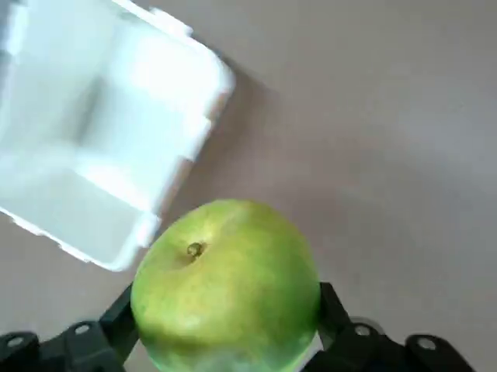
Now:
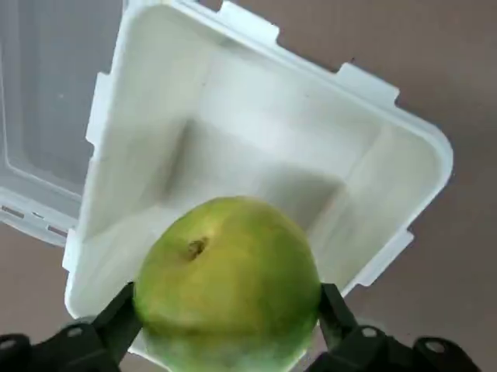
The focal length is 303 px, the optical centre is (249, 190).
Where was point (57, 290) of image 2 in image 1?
out of view
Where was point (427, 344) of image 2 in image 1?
on the gripper
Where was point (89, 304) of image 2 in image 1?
[24, 207]
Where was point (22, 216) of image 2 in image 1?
out of view
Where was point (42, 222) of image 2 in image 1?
out of view
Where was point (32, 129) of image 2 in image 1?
out of view
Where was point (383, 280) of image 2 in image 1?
hidden
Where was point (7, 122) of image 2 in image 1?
out of view
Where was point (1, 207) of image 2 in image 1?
out of view
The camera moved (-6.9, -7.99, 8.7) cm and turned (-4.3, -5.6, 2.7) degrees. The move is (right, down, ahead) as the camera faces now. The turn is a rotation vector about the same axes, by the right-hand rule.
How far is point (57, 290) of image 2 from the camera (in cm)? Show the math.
Match in image 1: out of view, so can't triangulate
Depth: about 36.6 cm
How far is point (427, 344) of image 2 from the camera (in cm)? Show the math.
Match in image 1: it moves with the camera, so can't triangulate
Depth: about 9.1 cm
